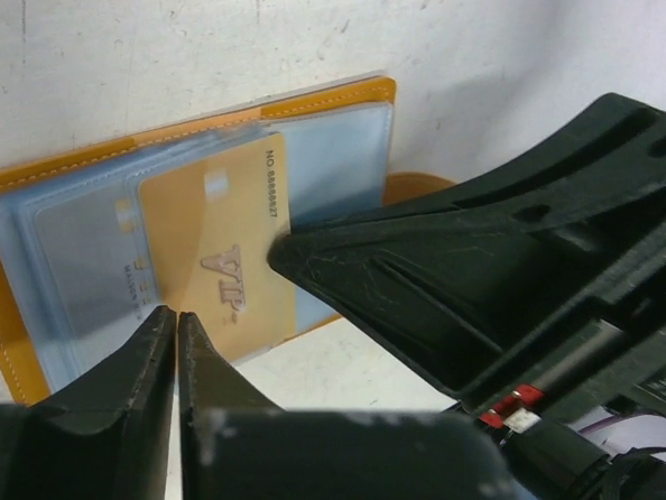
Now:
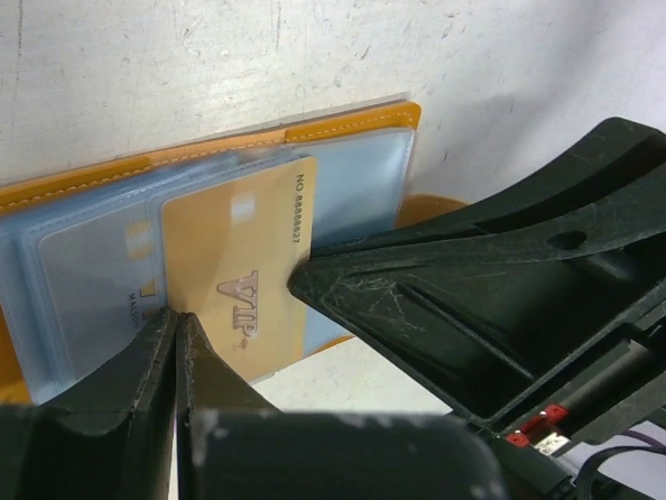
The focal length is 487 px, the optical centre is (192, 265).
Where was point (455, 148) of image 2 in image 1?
[447, 117]
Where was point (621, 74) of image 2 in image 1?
[617, 37]
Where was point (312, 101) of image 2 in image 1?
[297, 74]
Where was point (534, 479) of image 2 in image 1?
[565, 459]
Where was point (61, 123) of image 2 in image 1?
[64, 101]
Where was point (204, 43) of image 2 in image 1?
[189, 23]
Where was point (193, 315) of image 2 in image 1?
moved
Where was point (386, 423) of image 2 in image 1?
on the gripper
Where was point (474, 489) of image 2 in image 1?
on the gripper
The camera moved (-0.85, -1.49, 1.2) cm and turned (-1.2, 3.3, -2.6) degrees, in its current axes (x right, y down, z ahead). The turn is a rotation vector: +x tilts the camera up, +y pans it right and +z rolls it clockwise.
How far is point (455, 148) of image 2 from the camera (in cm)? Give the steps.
Same point in image 1: (447, 117)
Lens distortion: small
With the camera's turn undone = (447, 117) rotated by (1.2, -3.3, 2.6) degrees = (420, 121)
Shift in x = 420 - 455 = -35 px
Pixels from centre = 420 - 192 = 228 px
Depth = (focal length · move right - pixels from centre · move ahead) / shift = (487 · (-0.85) - 228 · 1.2) / (-35) = (-413.95 - 273.6) / (-35) = -687.55 / (-35) = 19.6 cm
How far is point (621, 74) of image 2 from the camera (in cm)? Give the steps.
Same point in image 1: (617, 37)
Lens distortion: too large to triangulate
Estimated depth ≈ 23.4 cm
